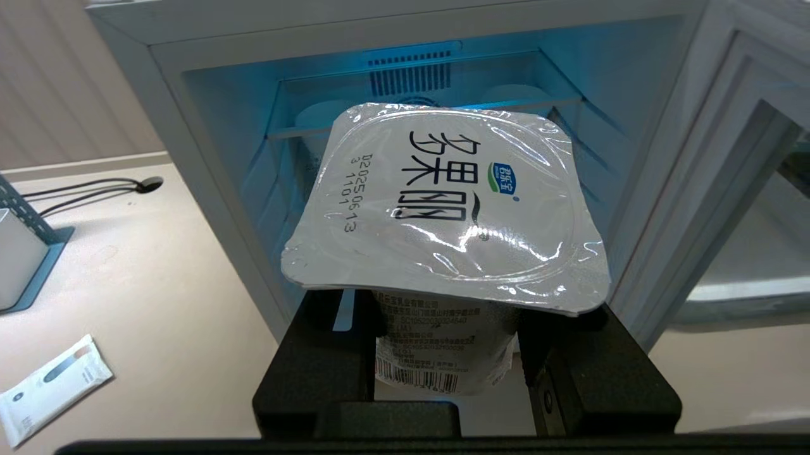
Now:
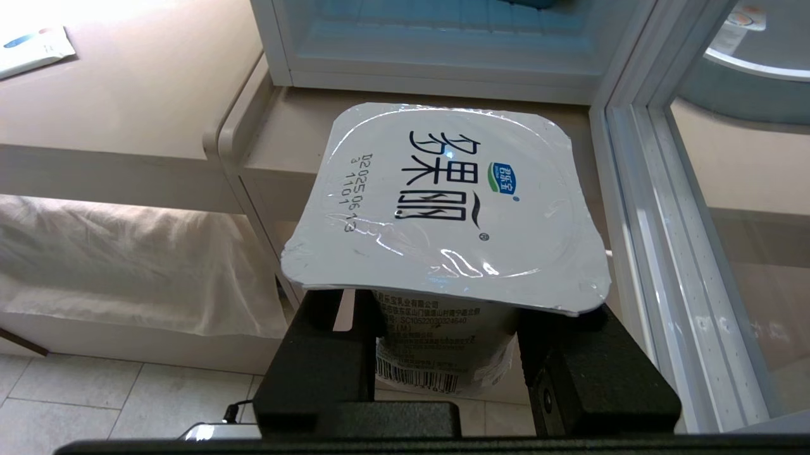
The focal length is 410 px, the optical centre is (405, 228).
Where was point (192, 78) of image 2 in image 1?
[222, 385]
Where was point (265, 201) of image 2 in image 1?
out of view
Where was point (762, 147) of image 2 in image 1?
[702, 359]
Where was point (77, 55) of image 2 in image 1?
[113, 376]
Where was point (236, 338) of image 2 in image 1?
out of view
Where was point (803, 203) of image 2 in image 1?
[747, 416]
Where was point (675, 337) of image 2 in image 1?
out of view
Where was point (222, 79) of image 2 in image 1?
[249, 381]
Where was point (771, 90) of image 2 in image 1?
[693, 313]
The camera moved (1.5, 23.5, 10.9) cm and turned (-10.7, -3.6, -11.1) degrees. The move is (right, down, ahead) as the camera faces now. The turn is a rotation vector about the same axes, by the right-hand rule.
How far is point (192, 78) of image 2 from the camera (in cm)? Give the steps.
Match in image 1: (222, 385)
Lens distortion: small
Corrected for the turn = (222, 385) rotated by (10.7, 3.6, 11.1) degrees = (241, 267)
Shift in y = 267 - 78 = 189 px
Pixels from centre = 267 - 228 = 39 px
Depth = (focal length * move down - pixels from centre * move ahead) / shift = (410 * 23.5 - 39 * 10.9) / 189 = (9635 - 425.1) / 189 = 9209.9 / 189 = 48.7 cm
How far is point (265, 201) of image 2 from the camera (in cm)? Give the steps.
Match in image 1: out of view, so can't triangulate
Estimated depth ~ 44.8 cm
